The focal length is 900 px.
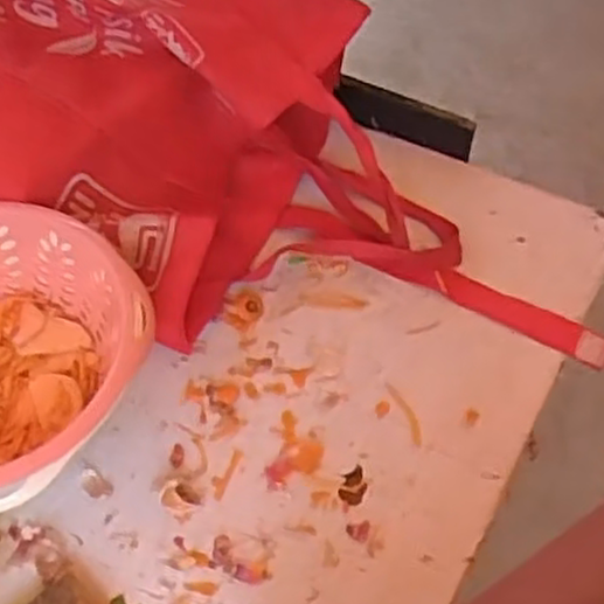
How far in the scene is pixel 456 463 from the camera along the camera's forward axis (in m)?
0.69

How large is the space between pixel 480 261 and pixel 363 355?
0.493 feet

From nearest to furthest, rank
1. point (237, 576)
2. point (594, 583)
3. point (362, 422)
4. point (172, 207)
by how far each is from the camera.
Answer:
point (594, 583)
point (237, 576)
point (362, 422)
point (172, 207)

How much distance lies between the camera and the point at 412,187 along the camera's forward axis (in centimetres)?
82.6

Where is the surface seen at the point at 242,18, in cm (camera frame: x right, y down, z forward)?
(-5.1, -24.2, 77.8)

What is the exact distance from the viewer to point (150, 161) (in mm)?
765

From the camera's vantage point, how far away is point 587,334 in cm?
74.7

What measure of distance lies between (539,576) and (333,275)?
392mm

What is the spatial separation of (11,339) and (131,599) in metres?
0.23

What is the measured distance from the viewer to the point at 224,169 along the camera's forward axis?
0.79 m

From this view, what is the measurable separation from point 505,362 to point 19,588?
1.356ft

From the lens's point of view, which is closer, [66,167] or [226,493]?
[226,493]

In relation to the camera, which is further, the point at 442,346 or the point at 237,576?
the point at 442,346

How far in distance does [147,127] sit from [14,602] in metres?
0.39

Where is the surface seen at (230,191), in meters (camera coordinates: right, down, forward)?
(-0.063, -0.097, 0.795)

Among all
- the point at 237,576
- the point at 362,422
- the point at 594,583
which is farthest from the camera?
the point at 362,422

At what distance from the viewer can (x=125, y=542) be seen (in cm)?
64.9

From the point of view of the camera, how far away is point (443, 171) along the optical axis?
85.3 cm

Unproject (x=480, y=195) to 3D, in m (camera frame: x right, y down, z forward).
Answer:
(0.162, -0.096, 0.842)

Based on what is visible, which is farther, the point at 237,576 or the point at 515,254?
the point at 515,254

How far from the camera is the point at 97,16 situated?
0.79 meters

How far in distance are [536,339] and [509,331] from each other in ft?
0.07

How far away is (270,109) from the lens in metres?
0.78
